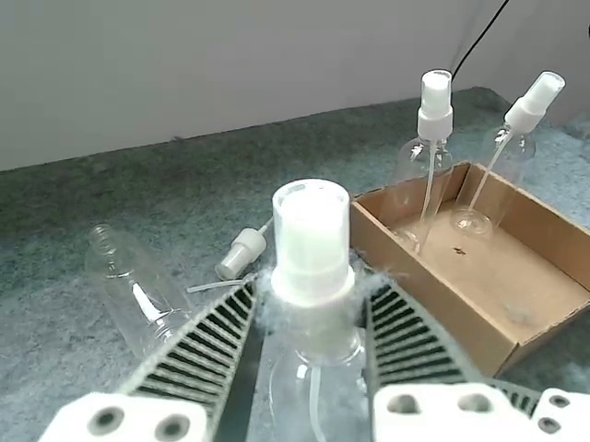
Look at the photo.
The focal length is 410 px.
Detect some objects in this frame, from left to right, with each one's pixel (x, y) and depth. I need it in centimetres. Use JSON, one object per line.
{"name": "clear plastic bottle", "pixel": [141, 299], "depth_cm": 29.1}
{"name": "white spray nozzle", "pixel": [250, 243], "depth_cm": 32.0}
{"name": "white spray nozzle", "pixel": [312, 216], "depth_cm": 9.7}
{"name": "white spray nozzle", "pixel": [435, 111], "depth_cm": 27.7}
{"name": "brown cardboard box", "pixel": [501, 298], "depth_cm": 32.7}
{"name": "white spray nozzle", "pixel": [526, 112], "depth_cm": 31.8}

